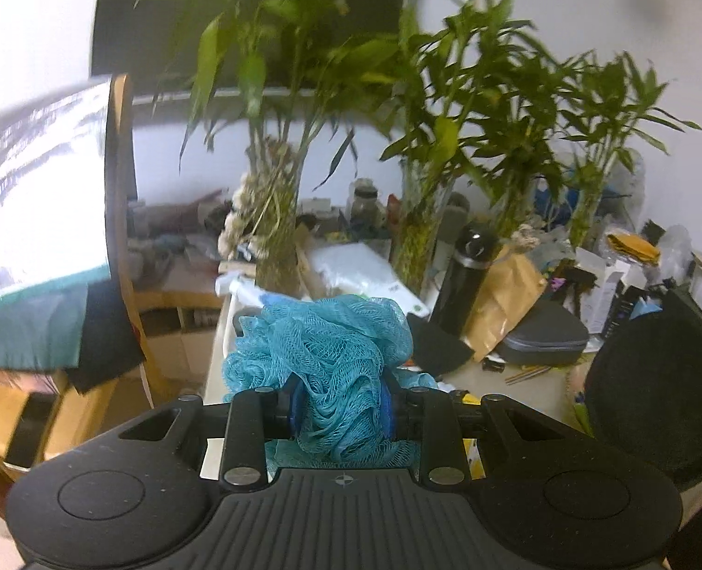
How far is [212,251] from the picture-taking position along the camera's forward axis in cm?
78.2

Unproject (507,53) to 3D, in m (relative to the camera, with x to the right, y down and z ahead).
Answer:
(0.263, -0.388, 0.435)

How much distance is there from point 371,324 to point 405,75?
43.2 centimetres

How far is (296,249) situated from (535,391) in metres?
0.513

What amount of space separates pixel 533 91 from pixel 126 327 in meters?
0.894

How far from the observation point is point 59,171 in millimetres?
409

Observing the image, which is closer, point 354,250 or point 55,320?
point 55,320

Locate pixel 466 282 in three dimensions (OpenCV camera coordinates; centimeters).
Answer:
(17.7, -0.5, 50.9)

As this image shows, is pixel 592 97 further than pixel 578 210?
No

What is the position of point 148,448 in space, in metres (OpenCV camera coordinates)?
(-0.045, 0.036, 0.060)

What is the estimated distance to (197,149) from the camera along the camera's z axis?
970 mm

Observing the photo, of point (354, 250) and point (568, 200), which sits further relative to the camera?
point (568, 200)

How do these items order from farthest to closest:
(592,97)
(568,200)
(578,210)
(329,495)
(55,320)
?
(568,200) > (578,210) > (592,97) > (55,320) > (329,495)

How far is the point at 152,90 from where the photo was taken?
793 mm

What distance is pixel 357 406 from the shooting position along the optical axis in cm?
11.7

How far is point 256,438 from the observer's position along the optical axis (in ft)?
0.242

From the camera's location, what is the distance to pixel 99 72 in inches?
27.38

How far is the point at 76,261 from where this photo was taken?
402 mm

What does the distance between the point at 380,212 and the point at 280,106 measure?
55.5 centimetres

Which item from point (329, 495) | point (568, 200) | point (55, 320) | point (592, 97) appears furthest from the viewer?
point (568, 200)

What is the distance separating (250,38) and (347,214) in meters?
0.661

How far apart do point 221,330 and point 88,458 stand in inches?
21.76

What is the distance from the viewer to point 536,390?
544mm
